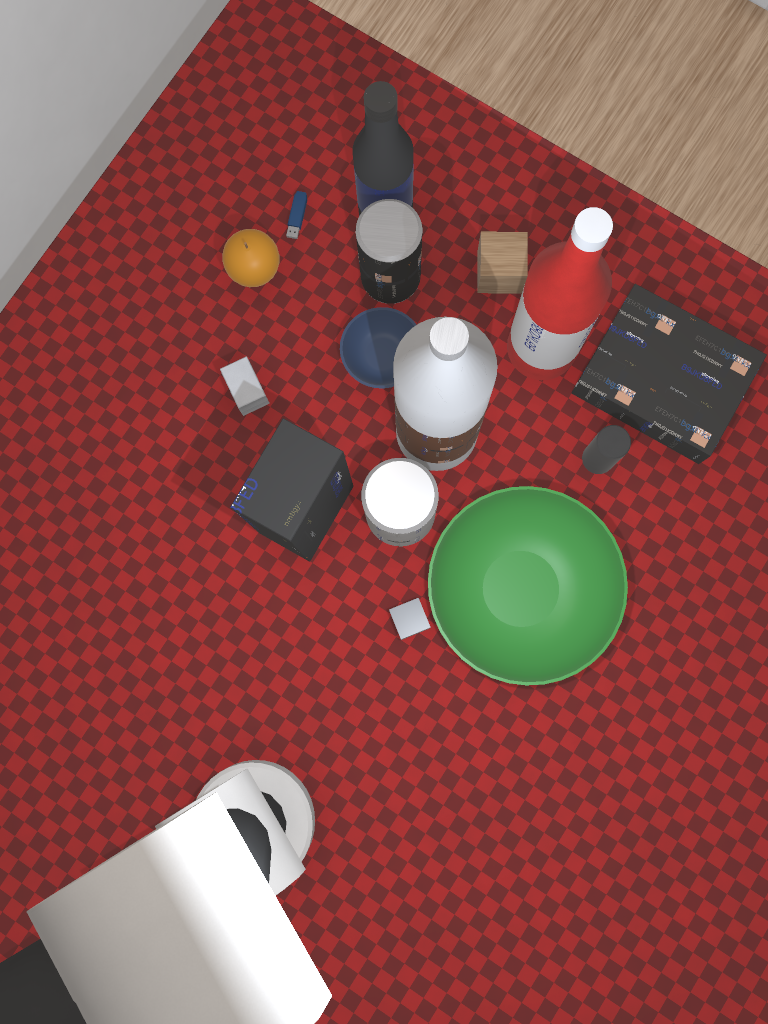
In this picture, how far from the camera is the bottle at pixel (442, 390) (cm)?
80.2
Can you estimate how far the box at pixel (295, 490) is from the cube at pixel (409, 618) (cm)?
20.7
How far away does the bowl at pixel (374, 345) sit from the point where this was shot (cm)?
107.6
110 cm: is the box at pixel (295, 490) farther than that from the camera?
No
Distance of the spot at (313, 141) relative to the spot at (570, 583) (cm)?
57.3
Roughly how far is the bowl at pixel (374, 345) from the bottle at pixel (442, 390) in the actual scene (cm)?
29.2
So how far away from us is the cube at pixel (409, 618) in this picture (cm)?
100.2
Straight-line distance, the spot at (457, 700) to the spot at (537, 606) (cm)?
12.8
